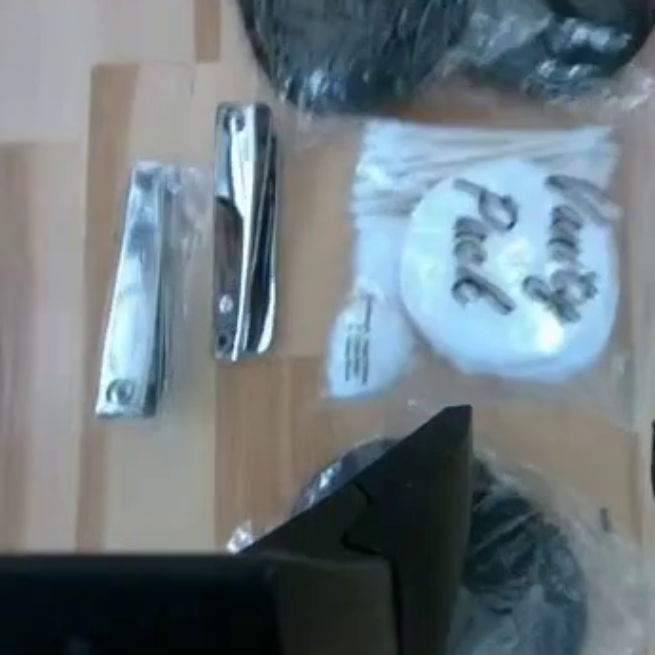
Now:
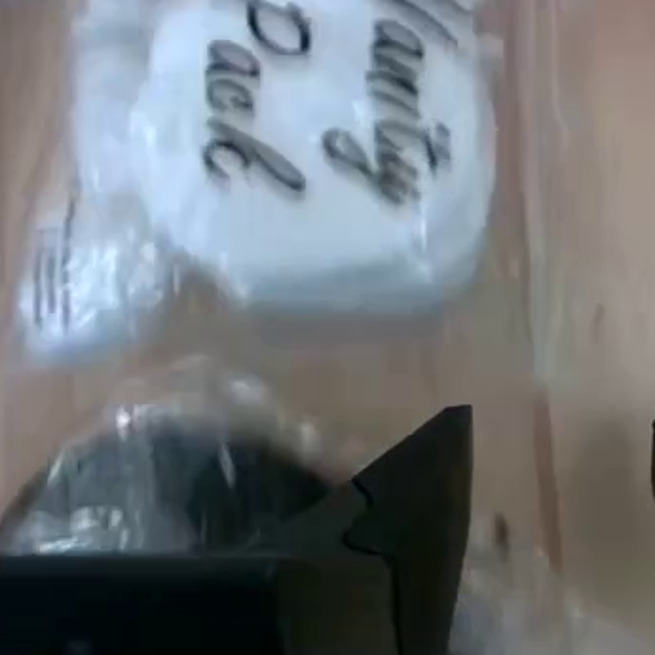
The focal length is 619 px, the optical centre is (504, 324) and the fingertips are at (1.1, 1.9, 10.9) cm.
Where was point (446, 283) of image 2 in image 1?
[581, 363]
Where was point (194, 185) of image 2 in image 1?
[444, 303]
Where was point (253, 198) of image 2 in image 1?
[481, 313]
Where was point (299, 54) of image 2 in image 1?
[511, 226]
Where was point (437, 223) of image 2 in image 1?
[585, 330]
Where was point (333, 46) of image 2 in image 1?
[530, 221]
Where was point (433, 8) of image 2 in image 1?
[591, 196]
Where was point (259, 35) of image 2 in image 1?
[487, 213]
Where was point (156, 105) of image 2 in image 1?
[424, 253]
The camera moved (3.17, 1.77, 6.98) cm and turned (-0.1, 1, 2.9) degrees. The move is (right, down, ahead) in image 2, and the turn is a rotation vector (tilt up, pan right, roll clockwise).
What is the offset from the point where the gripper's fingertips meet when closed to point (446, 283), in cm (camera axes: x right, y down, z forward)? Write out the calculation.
In image 1: (581, 363)
Lens distortion: small
With the camera's turn undone = (581, 363) rotated by (0.1, -1, -2.9) degrees = (572, 358)
Disparity in x = 572 - 446 = 126 px
Pixels from centre = 572 - 504 = 68 px
Depth = (focal length * move right - pixels from centre * move ahead) / disparity = (619 * 3.17 - 68 * 6.98) / 126 = (1962.23 - 474.64) / 126 = 1487.59 / 126 = 11.8 cm
Right of the camera = (x - centre x) * depth / focal length = (446 - 504) * 11.8 / 619 = -1.1 cm
Down from the camera = (y - centre y) * depth / focal length = (283 - 324) * 11.8 / 619 = -0.8 cm
Offset = (right, down, depth) - fingertips = (-1.1, -0.8, 11.8) - (1.1, 1.9, 10.9) = (-2.2, -2.7, 0.9) cm
Between the fingers? no
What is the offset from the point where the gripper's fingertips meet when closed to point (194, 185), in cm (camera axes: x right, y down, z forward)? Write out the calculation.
In image 1: (444, 303)
Lens distortion: small
With the camera's turn undone = (444, 303) rotated by (0.1, -1, -2.9) degrees = (432, 305)
Disparity in x = 432 - 194 = 238 px
Pixels from centre = 432 - 504 = -72 px
Depth = (focal length * move right - pixels from centre * move ahead) / disparity = (619 * 3.17 - (-72) * 6.98) / 238 = (1962.23 - (-502.56)) / 238 = 2464.79 / 238 = 10.4 cm
Right of the camera = (x - centre x) * depth / focal length = (194 - 504) * 10.4 / 619 = -5.2 cm
Down from the camera = (y - centre y) * depth / focal length = (185 - 324) * 10.4 / 619 = -2.3 cm
Offset = (right, down, depth) - fingertips = (-5.2, -2.3, 10.4) - (1.1, 1.9, 10.9) = (-6.3, -4.2, -0.5) cm
Between the fingers? no
